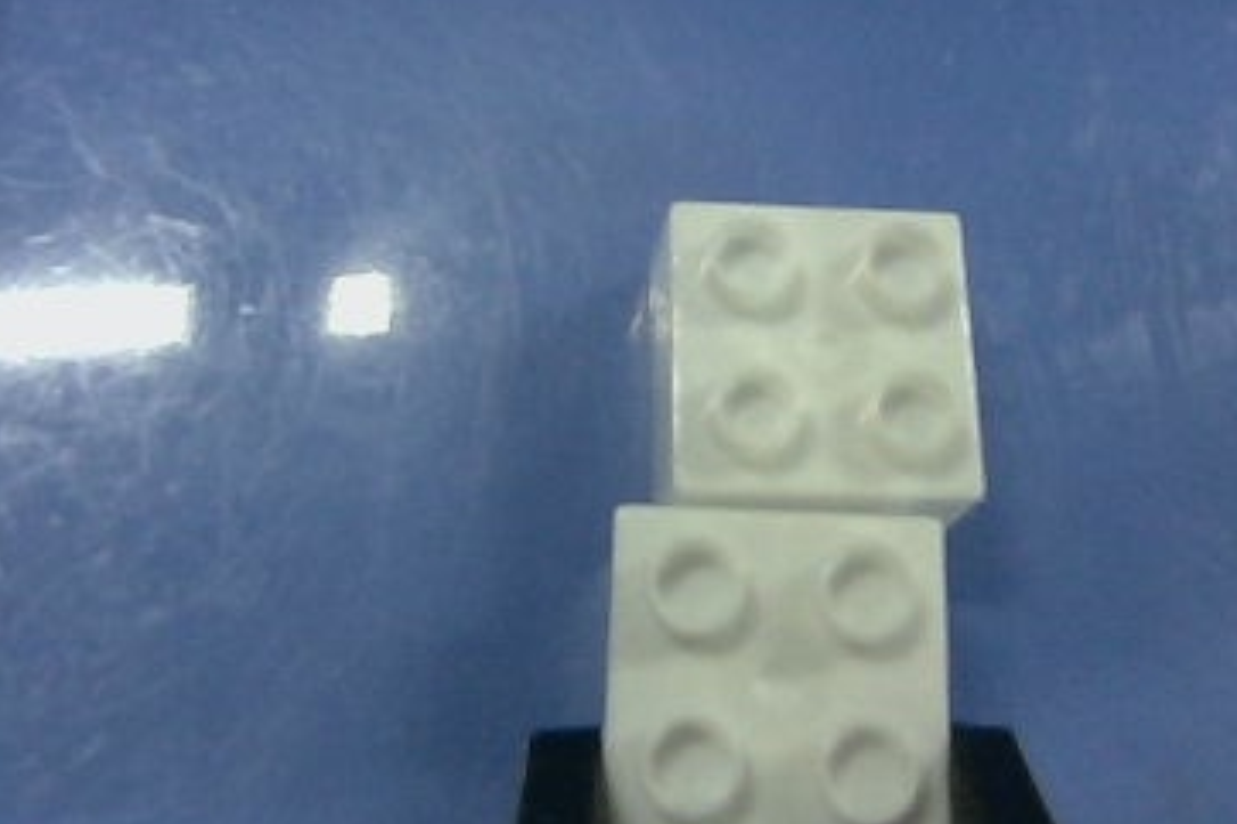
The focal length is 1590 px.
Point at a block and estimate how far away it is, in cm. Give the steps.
Position in the image: (777, 641)
Endpoints: (608, 680), (946, 692)
Size in the image = sqrt((946 - 608)^2 + (692 - 680)^2) = 338 px
Physical size ≈ 3.1 cm
Depth = focal length * physical size / size in the image = 1590 * 3.1 / 338 = 14.6 cm
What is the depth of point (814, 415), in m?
0.162
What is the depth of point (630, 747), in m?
0.144
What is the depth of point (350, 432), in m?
0.175
